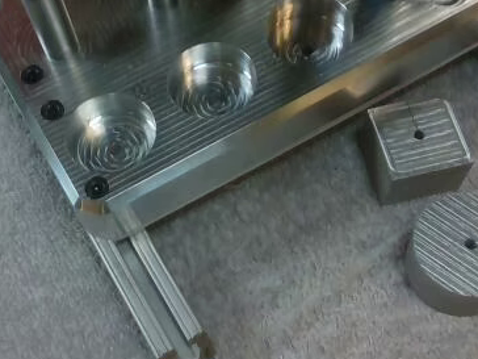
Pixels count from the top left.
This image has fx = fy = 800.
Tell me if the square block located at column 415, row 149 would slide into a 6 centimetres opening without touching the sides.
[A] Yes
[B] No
[A] Yes
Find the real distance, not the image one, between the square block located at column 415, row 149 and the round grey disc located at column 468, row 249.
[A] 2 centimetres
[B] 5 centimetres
[B] 5 centimetres
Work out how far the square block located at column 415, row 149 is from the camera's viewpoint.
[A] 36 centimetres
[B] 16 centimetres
[A] 36 centimetres
